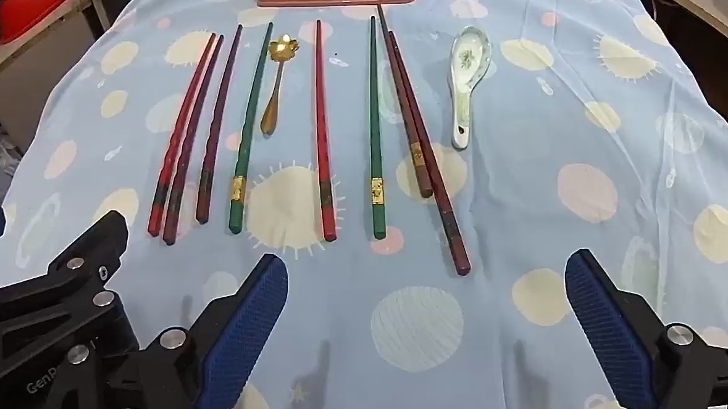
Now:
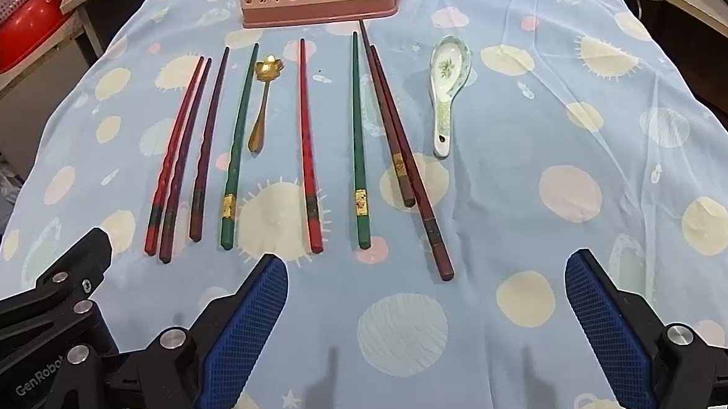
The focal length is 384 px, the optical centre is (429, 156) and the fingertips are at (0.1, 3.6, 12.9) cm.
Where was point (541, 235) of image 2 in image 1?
[557, 233]
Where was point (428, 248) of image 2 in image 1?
[445, 241]
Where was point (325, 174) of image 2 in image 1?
[340, 159]
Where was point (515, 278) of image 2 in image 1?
[531, 275]
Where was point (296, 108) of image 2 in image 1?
[311, 91]
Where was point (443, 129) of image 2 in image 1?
[462, 121]
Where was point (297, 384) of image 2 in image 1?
[305, 376]
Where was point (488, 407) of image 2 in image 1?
[500, 406]
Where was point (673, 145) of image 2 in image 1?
[688, 151]
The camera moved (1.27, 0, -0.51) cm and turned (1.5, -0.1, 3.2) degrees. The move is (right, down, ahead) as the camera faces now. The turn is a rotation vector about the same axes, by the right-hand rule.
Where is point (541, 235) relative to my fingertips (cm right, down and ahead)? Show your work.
In image 1: (557, 233)
Lens distortion: too large to triangulate
Estimated depth ~ 22.8 cm
Right of the camera ~ 7.0 cm
Down from the camera ~ 4.9 cm
From the fingertips = (right, down, depth) - fingertips = (7.0, 4.9, 22.8) - (0.1, 3.6, 12.9) = (6.9, 1.3, 9.9) cm
Between the fingers? no
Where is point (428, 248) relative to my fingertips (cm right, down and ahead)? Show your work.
In image 1: (445, 241)
Lens distortion: small
Corrected for the turn = (445, 241) rotated by (-1.5, 0.1, -3.2) degrees = (451, 251)
Disparity in x = 451 - 428 = 23 px
Pixels from centre = 451 - 429 = 22 px
Depth = (focal length * move right - pixels from centre * move ahead) / disparity = (384 * 1.27 - 22 * (-0.51)) / 23 = (487.68 - (-11.22)) / 23 = 498.9 / 23 = 21.7 cm
Right of the camera = (x - centre x) * depth / focal length = (428 - 429) * 21.7 / 384 = -0.1 cm
Down from the camera = (y - centre y) * depth / focal length = (248 - 156) * 21.7 / 384 = 5.2 cm
From the fingertips = (right, down, depth) - fingertips = (-0.1, 5.2, 21.7) - (0.1, 3.6, 12.9) = (-0.2, 1.6, 8.8) cm
Between the fingers? no
